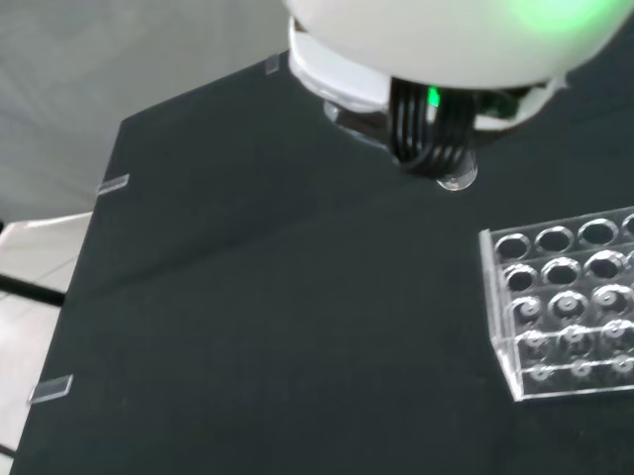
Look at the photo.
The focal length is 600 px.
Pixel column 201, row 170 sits 693 millimeters from the camera.
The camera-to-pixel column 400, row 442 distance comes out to 391 millimeters.
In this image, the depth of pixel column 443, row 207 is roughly 510 millimeters.
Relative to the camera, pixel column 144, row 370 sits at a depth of 523 millimeters.
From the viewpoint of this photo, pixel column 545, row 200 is 474 millimeters away.
